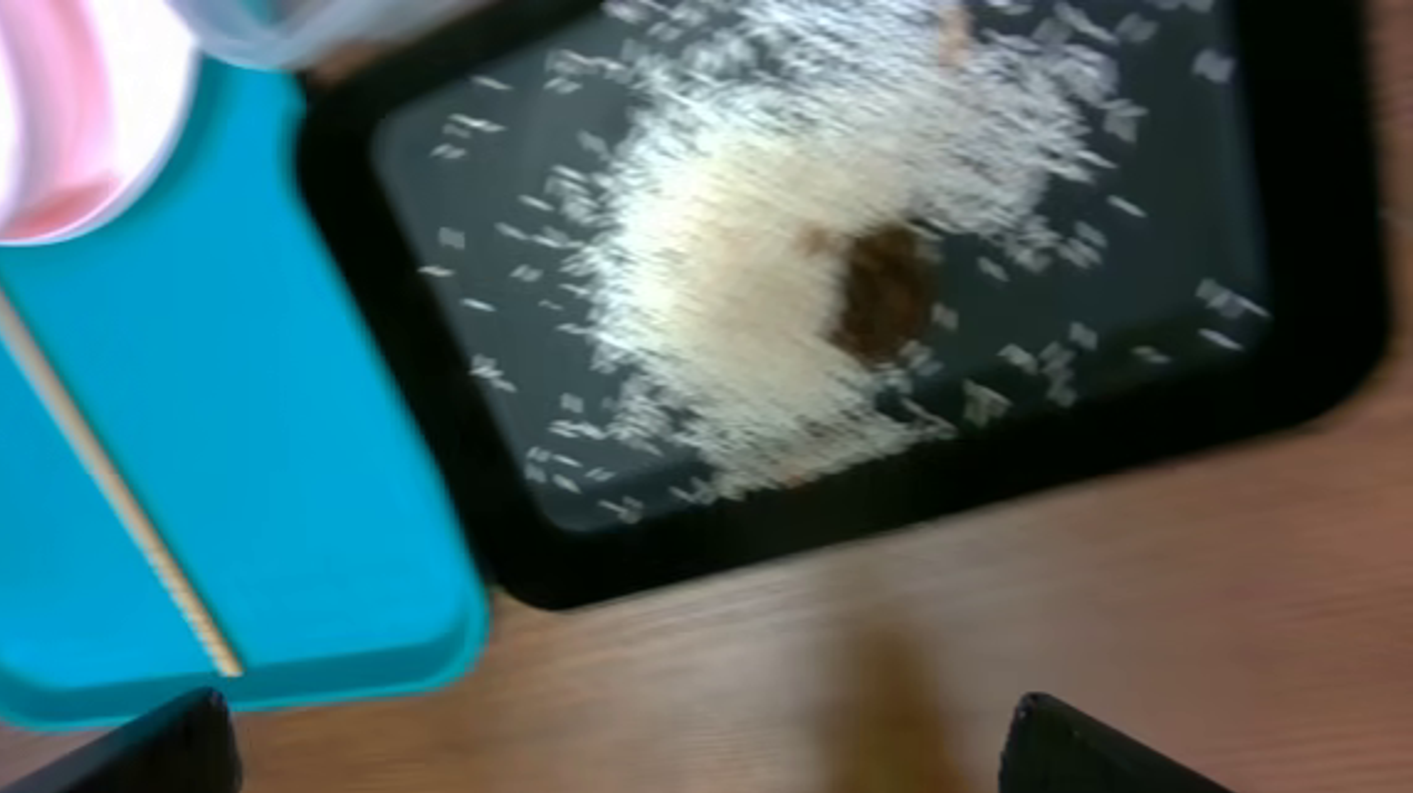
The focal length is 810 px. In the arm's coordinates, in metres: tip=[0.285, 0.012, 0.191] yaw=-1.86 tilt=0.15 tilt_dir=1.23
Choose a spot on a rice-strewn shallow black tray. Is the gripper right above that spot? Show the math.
Rice-strewn shallow black tray: pixel (1219, 332)
Spot straight below the gripper: (706, 311)
Error right in the picture ~ 0.159 m
Error up in the picture ~ 0.000 m
Picture right, in the arm's axes = (cos(yaw), sin(yaw)) = (cos(-1.86), sin(-1.86)) = (-0.285, -0.958)
Picture up, in the arm's axes = (-sin(yaw), cos(yaw)) = (0.958, -0.285)
Move = error right * picture right + error up * picture up = 0.159 * (-0.285, -0.958) + 0.000 * (0.958, -0.285) = (-0.045, -0.152) m
New position = tip + move = (0.285, 0.012) + (-0.045, -0.152) = (0.240, -0.140) m
Length of the move = sqrt((-0.045)**2 + (-0.152)**2) = 0.159 m
Lined up (within 0.02 m)? 0.159 >= 0.02, so no
